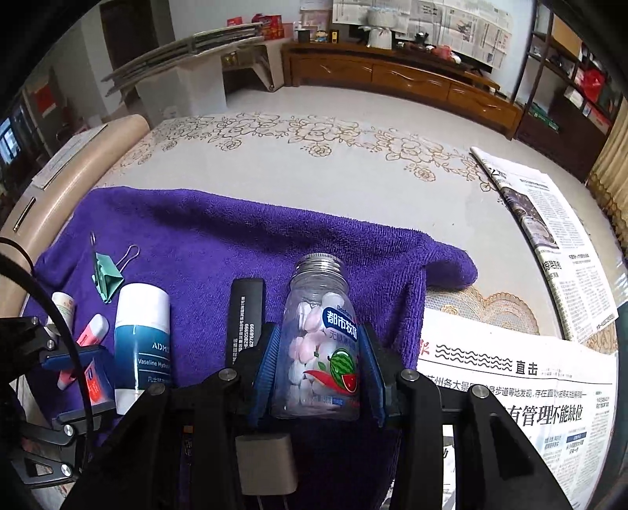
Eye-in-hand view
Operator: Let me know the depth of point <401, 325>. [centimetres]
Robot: Its depth is about 10.8 cm.
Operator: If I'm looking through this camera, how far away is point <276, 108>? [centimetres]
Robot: It's 126.0 cm away.
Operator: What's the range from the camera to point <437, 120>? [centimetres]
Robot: Close to 121.0 cm.
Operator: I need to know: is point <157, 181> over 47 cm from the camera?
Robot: no
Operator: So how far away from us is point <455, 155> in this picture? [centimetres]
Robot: Roughly 24.7 cm from the viewpoint.
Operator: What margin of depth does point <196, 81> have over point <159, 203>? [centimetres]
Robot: About 74.4 cm further away.
